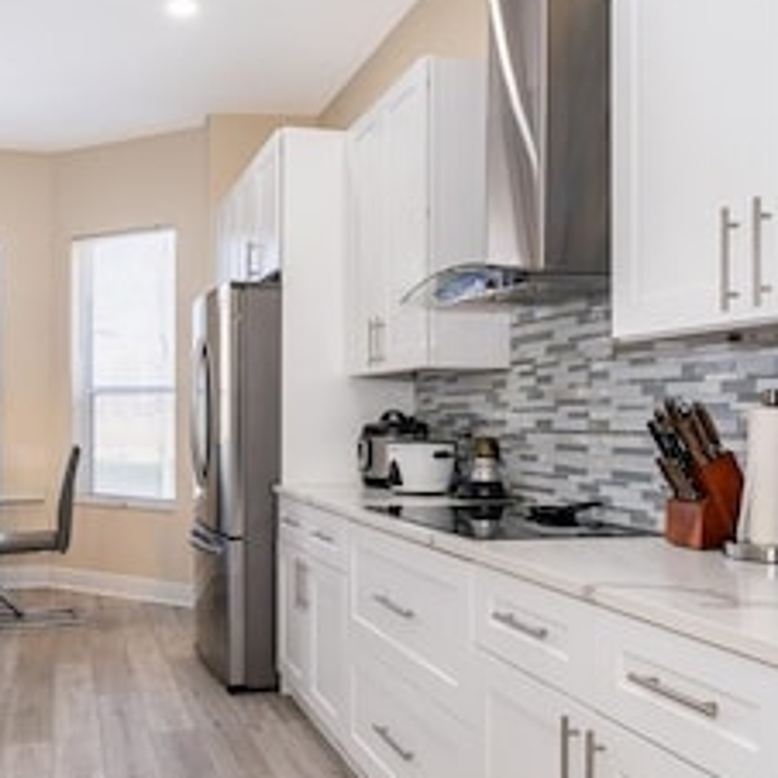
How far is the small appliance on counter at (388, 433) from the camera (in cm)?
376.3
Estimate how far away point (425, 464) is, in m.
3.305
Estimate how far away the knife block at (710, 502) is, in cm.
189.3
